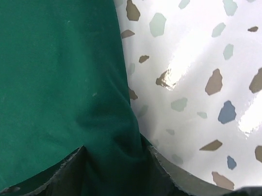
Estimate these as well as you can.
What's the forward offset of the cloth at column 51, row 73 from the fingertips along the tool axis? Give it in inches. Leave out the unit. 2.5
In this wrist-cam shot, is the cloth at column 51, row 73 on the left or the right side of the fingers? left
